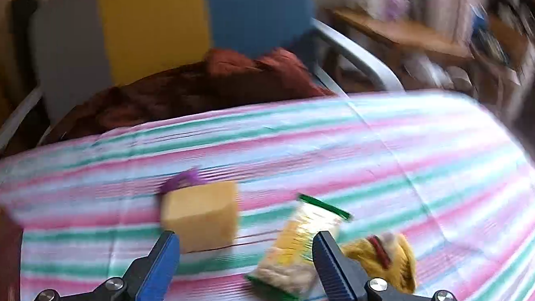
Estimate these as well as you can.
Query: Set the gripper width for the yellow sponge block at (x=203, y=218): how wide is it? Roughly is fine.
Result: ~6 cm.
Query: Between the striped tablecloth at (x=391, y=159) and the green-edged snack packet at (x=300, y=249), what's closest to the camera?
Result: The green-edged snack packet.
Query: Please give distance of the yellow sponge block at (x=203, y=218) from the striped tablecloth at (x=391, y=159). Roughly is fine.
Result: ~26 cm.
